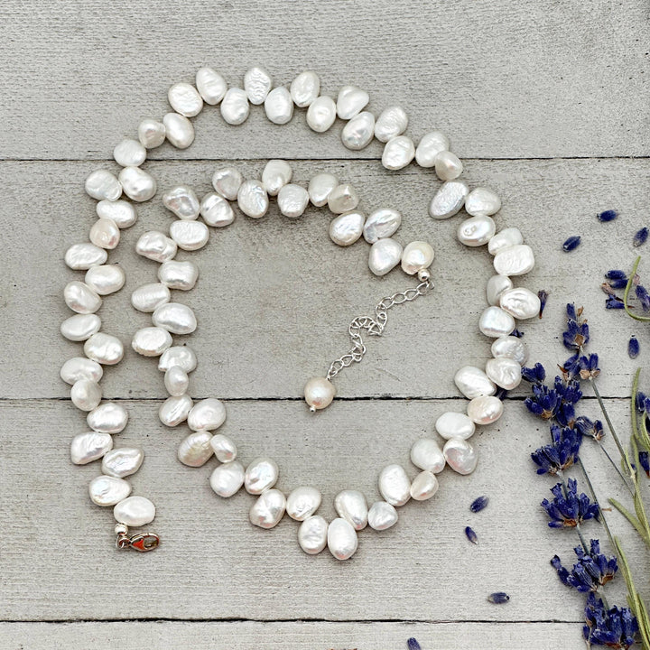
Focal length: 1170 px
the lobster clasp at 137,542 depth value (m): 0.287
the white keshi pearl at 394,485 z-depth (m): 0.291
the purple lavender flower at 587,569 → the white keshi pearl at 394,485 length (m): 0.050
